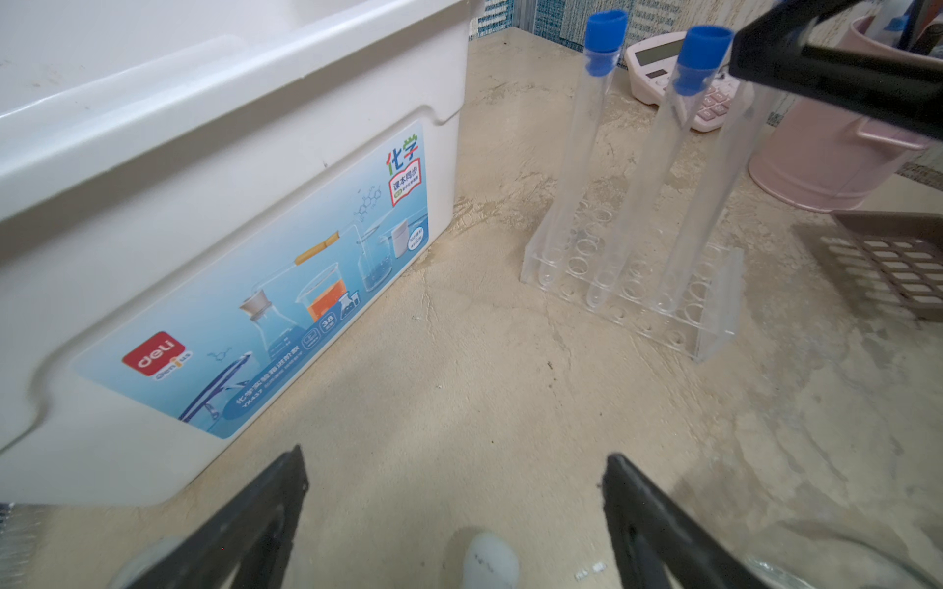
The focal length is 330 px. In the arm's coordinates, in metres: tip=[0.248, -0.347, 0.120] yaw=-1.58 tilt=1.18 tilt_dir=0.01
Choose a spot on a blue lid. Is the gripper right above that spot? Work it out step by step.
Blue lid: at (607, 25)
Where the gripper would land: (457, 527)
Gap right in the picture ≈ 0.067 m
Gap up in the picture ≈ 0.139 m
Picture right, in the arm's axes = (cos(yaw), sin(yaw)) = (cos(-1.58), sin(-1.58)) = (-0.009, -1.000)
Picture up, in the arm's axes = (-sin(yaw), cos(yaw)) = (1.000, -0.009)
Move = gap right × picture right + gap up × picture up = 0.067 × (-0.009, -1.000) + 0.139 × (1.000, -0.009) = (0.138, -0.068) m
Target = tip + move = (0.248, -0.347) + (0.138, -0.068) = (0.386, -0.415) m
Distance to move = √(0.138² + (-0.068)²) = 0.154 m
Lined up (within 0.02 m)? 0.154 ≥ 0.02, so no
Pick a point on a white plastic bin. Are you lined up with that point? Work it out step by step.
White plastic bin: at (208, 129)
Where the gripper would land: (457, 527)
Gap right in the picture ≈ -0.075 m
Gap up in the picture ≈ 0.081 m
Picture right, in the arm's axes = (cos(yaw), sin(yaw)) = (cos(-1.58), sin(-1.58)) = (-0.009, -1.000)
Picture up, in the arm's axes = (-sin(yaw), cos(yaw)) = (1.000, -0.009)
Move = gap right × picture right + gap up × picture up = -0.075 × (-0.009, -1.000) + 0.081 × (1.000, -0.009) = (0.082, 0.074) m
Target = tip + move = (0.248, -0.347) + (0.082, 0.074) = (0.330, -0.273) m
Distance to move = √(0.082² + 0.074²) = 0.110 m
Lined up (within 0.02 m)? 0.110 ≥ 0.02, so no
